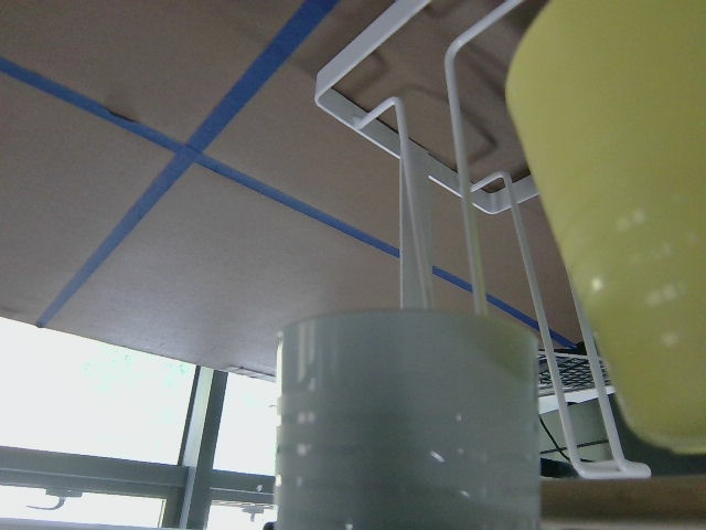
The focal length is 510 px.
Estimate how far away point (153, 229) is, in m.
0.356
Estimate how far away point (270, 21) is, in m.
0.204
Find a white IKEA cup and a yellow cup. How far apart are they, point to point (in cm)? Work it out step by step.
White IKEA cup: at (408, 407), depth ≈ 9.9 cm
Yellow cup: at (607, 82), depth ≈ 9.3 cm
Gap in the image plane ≈ 7.1 cm
Depth gap = 9.9 - 9.3 = 0.6 cm
Distance = √(gap in the image plane² + depth gap²) = √(7.1² + 0.6²) = 7.1 cm
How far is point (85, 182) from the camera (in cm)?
30.9
